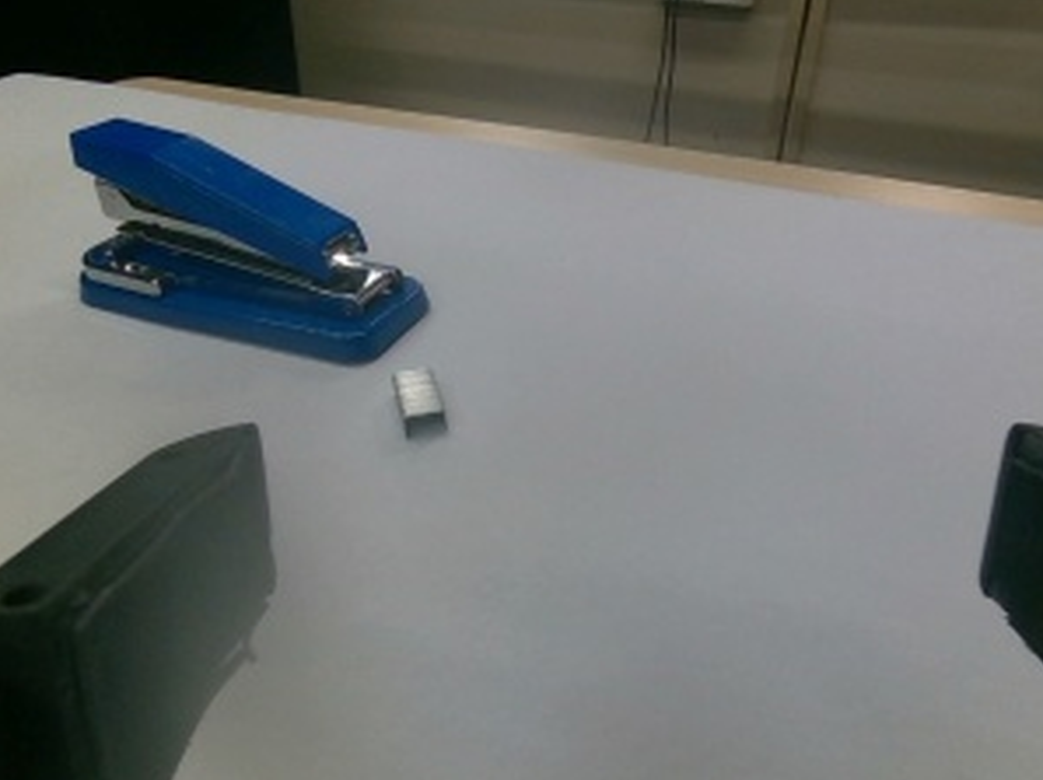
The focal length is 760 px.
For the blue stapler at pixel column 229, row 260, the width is fifty-eight millimetres.
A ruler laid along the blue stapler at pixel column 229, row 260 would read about one hundred twenty-three millimetres.
